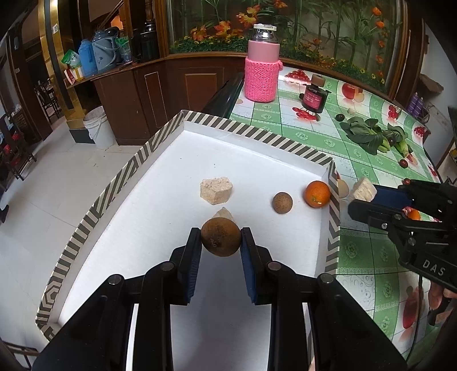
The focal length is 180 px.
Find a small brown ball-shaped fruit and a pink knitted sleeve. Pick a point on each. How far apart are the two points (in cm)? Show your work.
Small brown ball-shaped fruit: pixel (282, 202), depth ~ 17.3 cm
Pink knitted sleeve: pixel (261, 71), depth ~ 29.9 cm
Gap in the image plane ~ 25.5 cm
Depth gap = 29.9 - 17.3 = 12.6 cm
Straight-line distance = sqrt(gap in the image plane**2 + depth gap**2) = sqrt(25.5**2 + 12.6**2) = 28.4 cm
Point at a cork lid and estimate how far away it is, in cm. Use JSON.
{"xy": [318, 80], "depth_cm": 29.2}
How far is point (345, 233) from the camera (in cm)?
17.0
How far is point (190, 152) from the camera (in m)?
0.228
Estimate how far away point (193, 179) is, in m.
0.203
